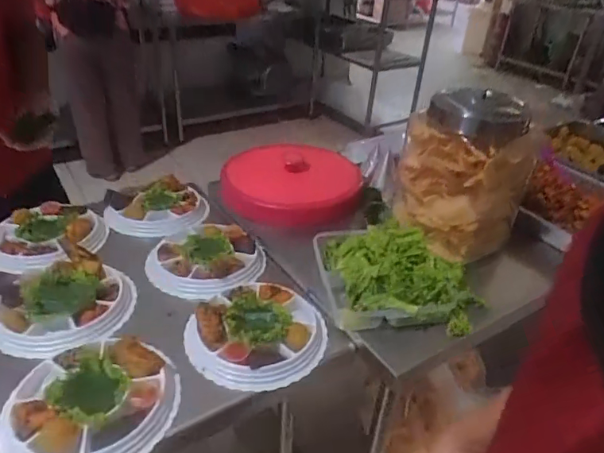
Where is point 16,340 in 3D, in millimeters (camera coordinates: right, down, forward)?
(-453, 181, 754)

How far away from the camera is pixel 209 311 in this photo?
78.0 centimetres

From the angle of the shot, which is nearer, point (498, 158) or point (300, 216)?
point (498, 158)

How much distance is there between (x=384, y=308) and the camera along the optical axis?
0.784 metres

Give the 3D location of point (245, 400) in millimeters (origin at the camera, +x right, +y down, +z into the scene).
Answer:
(-85, 260, 709)

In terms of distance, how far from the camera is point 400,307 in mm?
787

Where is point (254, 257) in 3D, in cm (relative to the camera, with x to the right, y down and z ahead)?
(-9.7, 6.4, 97.5)

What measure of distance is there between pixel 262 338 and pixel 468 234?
0.444m

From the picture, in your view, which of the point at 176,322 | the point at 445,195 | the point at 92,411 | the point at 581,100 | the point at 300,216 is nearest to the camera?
the point at 92,411

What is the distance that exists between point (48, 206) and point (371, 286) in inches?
29.02

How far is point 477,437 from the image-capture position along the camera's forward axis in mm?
596

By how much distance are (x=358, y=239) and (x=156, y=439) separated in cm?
46.2

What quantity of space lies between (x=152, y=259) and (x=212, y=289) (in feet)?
0.499

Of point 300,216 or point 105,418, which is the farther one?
point 300,216

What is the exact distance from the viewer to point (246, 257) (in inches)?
38.14

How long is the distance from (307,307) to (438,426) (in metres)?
0.582

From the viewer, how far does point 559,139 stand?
59.92 inches

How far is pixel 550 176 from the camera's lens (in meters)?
1.191

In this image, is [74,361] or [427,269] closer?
[74,361]

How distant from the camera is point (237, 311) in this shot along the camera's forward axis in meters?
0.808

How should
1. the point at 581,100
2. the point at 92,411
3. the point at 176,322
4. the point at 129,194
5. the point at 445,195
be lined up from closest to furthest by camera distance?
the point at 92,411
the point at 176,322
the point at 445,195
the point at 129,194
the point at 581,100

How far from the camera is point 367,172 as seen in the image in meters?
1.257

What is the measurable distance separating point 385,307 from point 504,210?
34.1cm
